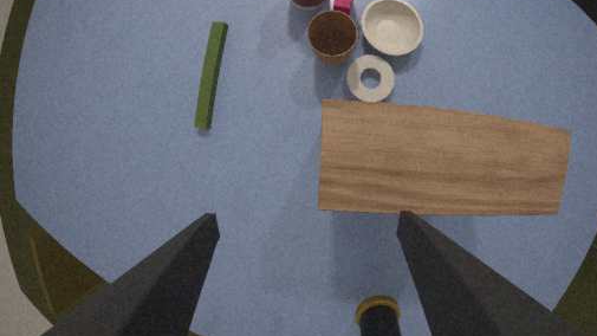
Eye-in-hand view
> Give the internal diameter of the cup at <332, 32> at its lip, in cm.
approximately 6 cm
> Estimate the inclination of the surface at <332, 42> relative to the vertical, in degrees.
approximately 90°
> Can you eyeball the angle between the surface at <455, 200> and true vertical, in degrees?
approximately 90°
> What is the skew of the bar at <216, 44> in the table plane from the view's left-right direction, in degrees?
approximately 80°
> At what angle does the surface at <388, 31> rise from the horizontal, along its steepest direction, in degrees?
approximately 0°
